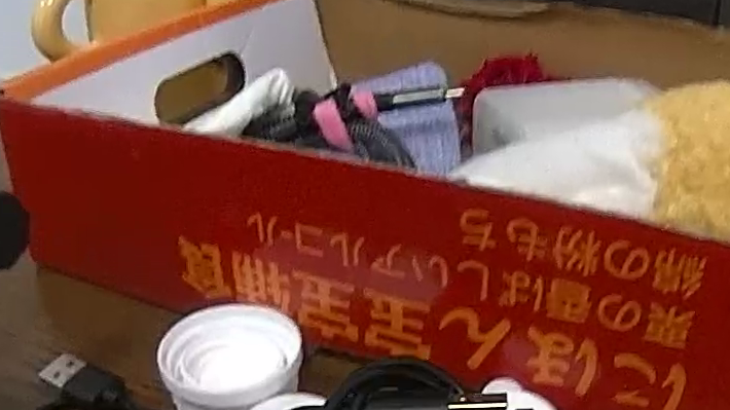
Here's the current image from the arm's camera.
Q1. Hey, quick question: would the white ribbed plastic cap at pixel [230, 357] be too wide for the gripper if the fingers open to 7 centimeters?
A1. no

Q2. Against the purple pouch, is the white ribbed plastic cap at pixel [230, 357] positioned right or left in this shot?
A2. left

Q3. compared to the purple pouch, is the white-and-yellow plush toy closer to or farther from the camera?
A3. closer

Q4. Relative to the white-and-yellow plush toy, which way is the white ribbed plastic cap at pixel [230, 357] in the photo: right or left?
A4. left

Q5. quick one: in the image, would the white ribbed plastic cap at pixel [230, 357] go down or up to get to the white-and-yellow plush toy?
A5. up

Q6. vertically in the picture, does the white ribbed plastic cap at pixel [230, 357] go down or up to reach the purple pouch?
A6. up

